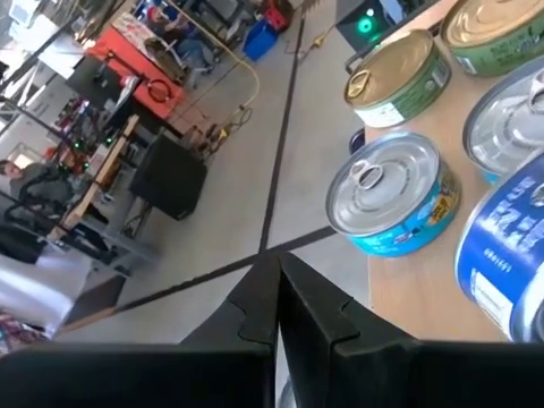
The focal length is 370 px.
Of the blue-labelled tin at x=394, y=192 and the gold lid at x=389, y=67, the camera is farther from the gold lid.
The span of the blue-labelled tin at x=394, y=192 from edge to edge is 3.0 inches.
